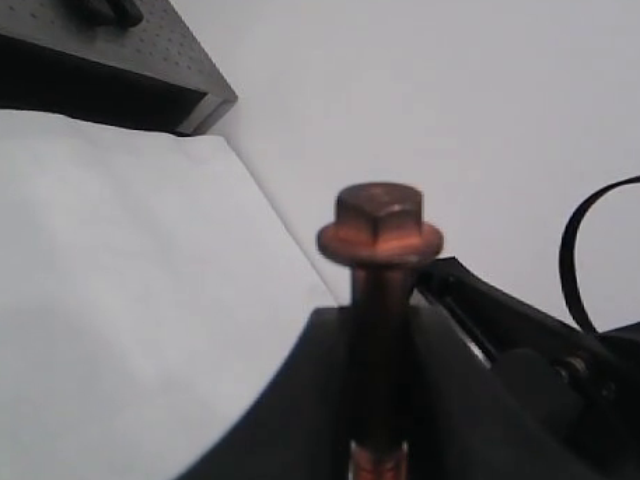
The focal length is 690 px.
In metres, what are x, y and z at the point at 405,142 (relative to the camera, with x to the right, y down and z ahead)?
(0.102, -0.118, 0.819)

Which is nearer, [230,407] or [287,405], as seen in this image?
[287,405]

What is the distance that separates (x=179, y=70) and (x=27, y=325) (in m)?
0.434

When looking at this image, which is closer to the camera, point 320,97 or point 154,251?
point 154,251

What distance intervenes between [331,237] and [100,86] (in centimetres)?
68.6

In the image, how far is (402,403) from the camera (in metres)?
0.111

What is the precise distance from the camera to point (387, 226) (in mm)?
100

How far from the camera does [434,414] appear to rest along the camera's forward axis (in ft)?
0.278

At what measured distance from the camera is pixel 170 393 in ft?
1.809

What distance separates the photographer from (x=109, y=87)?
74.3 cm

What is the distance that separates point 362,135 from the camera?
0.845 meters

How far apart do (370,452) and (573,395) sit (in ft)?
0.239

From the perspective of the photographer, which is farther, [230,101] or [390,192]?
[230,101]

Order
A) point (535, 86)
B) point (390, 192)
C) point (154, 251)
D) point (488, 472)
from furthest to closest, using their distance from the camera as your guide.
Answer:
point (535, 86) > point (154, 251) > point (390, 192) > point (488, 472)

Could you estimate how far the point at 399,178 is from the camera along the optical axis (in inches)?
32.44

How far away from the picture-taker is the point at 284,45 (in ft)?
2.921

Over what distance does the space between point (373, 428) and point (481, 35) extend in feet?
2.393

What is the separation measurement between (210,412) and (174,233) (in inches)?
7.82

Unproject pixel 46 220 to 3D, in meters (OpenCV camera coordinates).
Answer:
(-0.216, -0.017, 0.573)

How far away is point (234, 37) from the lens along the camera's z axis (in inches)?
36.43

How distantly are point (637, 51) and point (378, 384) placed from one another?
0.702m

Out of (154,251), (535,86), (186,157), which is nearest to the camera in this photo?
(154,251)

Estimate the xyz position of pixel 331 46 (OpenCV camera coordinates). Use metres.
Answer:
(0.014, -0.245, 0.859)
